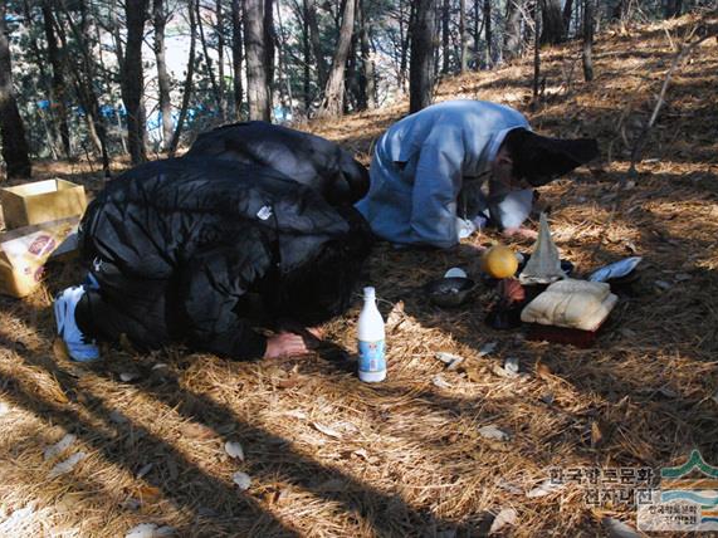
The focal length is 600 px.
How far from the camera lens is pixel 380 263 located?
386cm

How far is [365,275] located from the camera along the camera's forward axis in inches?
146

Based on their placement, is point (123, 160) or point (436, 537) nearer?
point (436, 537)

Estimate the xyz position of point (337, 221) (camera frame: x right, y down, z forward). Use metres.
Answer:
(-0.10, -0.23, 2.87)

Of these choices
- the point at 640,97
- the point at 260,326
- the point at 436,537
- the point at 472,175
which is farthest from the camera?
the point at 640,97

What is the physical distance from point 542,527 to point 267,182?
75.0 inches

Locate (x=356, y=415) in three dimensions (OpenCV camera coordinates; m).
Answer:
(-0.01, 0.61, 2.51)

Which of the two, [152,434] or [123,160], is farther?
[123,160]

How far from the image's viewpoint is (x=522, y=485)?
79.9 inches

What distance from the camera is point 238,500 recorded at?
2.11m

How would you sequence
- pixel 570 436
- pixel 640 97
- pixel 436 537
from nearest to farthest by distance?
pixel 436 537, pixel 570 436, pixel 640 97

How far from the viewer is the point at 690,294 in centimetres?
293

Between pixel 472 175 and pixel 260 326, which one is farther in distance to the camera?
pixel 472 175

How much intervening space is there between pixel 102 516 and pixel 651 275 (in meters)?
2.81

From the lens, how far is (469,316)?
3167 mm

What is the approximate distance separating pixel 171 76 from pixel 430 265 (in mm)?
25131

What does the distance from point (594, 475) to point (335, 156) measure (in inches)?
98.8

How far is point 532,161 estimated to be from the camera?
3860 mm

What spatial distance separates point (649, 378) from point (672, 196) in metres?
2.09

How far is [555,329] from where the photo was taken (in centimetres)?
278

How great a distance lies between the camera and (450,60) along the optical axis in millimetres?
26512

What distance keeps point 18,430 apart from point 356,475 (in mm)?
1546

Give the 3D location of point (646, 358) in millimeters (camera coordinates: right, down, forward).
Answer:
(1232, 385, 2553)
